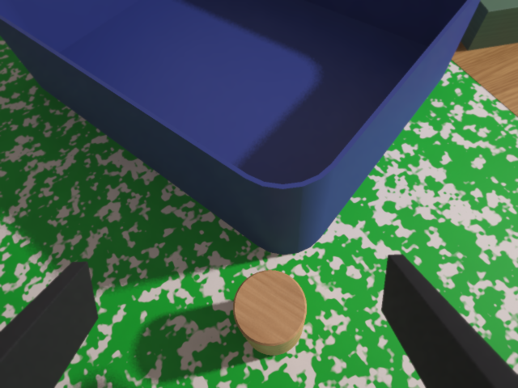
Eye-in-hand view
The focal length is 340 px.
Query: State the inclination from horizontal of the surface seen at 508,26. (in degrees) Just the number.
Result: 90
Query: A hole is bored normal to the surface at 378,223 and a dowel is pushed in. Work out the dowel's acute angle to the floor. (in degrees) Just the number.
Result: 90
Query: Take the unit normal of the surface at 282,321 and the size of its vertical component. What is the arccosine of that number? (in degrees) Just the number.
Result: 0
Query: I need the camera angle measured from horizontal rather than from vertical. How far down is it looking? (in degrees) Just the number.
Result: 59
